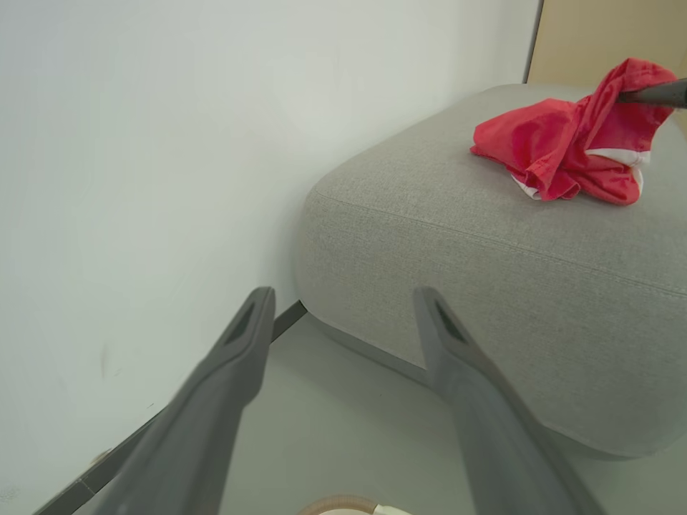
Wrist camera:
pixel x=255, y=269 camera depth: 616 mm
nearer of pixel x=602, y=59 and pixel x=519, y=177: Pixel x=519, y=177
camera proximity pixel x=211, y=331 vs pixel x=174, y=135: Pixel x=174, y=135
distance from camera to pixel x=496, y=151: 431 mm
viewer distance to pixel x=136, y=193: 410 mm
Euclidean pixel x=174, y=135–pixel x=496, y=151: 397 mm
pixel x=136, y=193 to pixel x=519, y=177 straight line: 459 mm
